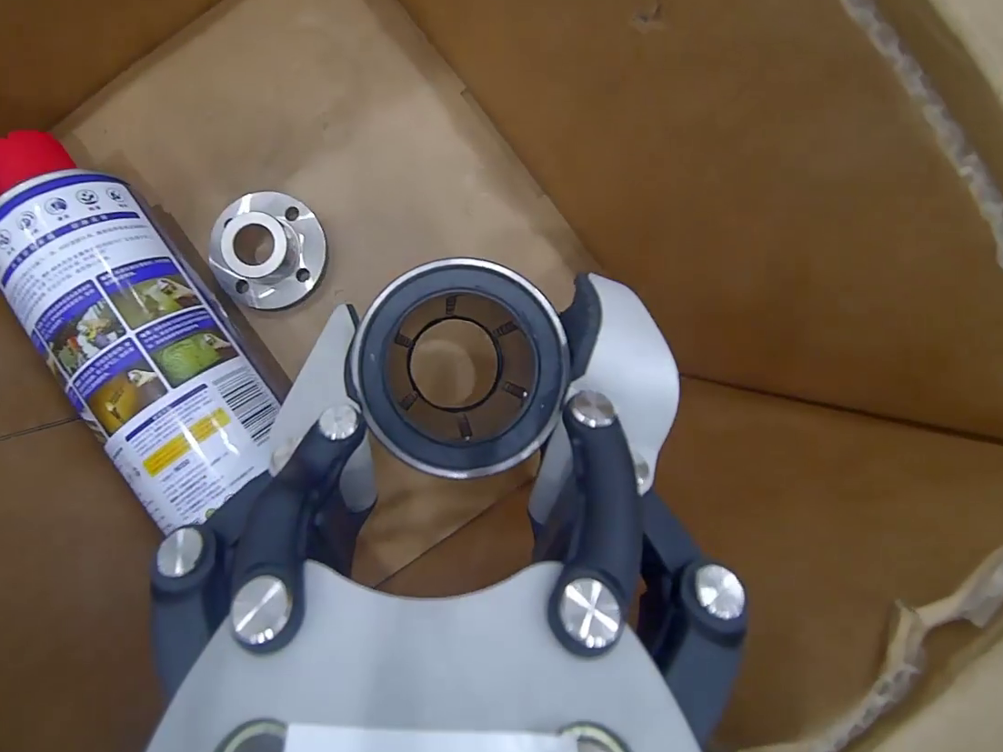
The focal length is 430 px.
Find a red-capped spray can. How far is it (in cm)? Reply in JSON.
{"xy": [122, 329], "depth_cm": 14.8}
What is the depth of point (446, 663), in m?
0.051
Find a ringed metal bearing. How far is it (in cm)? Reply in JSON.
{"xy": [376, 381], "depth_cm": 10.0}
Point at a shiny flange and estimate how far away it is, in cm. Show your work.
Pixel: (269, 252)
Opposite edges: (229, 207), (309, 295)
Apparent size = sqrt((309 - 229)**2 + (295 - 207)**2) = 119 px
Actual size ~ 5.6 cm
Distance = focal length * actual size / apparent size = 430 * 5.6 / 119 = 20.2 cm
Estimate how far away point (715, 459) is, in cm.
13.9
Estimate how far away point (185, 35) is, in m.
0.211
